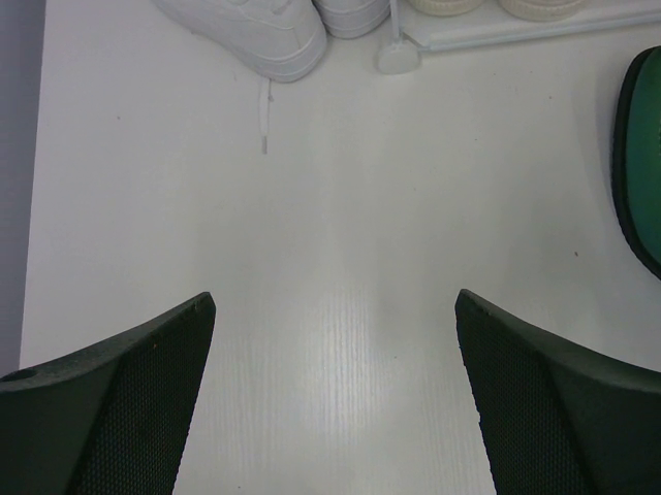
### How far do I shift left or right to line up with the shoe seen at (349, 20)?
Best guess: 15 mm to the right.

### The shoe seen at (349, 20): how far in front of the fingers, along the direction the hand points?
314 mm more.

